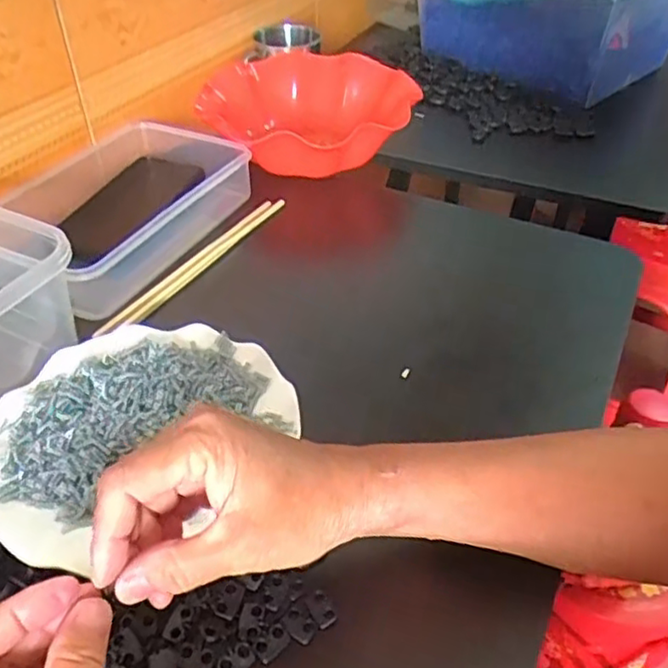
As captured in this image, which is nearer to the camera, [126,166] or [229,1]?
[126,166]

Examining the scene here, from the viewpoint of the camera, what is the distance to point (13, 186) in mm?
576

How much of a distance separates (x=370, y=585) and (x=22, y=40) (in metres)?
0.508

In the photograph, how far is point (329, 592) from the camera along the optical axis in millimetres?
333

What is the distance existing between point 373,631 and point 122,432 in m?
0.184

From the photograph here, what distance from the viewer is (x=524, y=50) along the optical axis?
787 mm

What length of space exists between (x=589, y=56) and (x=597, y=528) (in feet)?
2.042

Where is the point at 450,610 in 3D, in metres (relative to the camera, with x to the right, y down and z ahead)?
(0.059, 0.139, 0.329)

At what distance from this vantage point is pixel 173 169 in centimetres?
68.9

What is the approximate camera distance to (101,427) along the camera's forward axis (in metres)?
0.394

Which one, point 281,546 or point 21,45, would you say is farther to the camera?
point 21,45

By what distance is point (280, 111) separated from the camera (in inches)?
30.47

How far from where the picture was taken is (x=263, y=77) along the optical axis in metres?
0.768

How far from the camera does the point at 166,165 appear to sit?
2.258 ft

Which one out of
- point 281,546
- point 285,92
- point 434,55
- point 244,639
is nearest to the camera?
point 281,546

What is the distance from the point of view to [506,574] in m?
0.332

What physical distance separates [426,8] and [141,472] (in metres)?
0.863

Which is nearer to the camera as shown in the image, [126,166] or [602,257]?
[602,257]

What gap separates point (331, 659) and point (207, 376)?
18.6cm

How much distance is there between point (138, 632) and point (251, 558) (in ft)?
0.312

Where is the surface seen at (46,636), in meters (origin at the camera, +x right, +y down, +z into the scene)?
(-0.113, 0.119, 0.257)

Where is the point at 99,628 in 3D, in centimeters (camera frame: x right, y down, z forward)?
(-9.2, 11.5, 25.6)

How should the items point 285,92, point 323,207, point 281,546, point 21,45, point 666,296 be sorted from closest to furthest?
point 281,546
point 21,45
point 323,207
point 285,92
point 666,296
